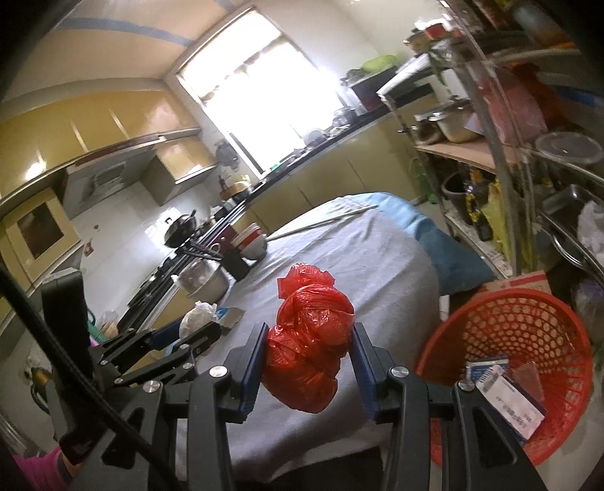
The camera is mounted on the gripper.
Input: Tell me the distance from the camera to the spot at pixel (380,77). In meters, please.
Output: The spot at pixel (380,77) sits 1.25 m from the camera.
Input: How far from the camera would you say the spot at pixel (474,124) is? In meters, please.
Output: The spot at pixel (474,124) is at a depth of 0.42 m.
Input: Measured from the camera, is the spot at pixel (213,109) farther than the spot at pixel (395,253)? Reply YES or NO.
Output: YES.
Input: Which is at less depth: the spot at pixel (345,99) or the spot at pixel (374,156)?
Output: Between the spot at pixel (345,99) and the spot at pixel (374,156), the one more in the foreground is the spot at pixel (374,156).
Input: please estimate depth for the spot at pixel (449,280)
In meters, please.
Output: The z-distance from the camera to the spot at pixel (449,280) is 0.37 m.
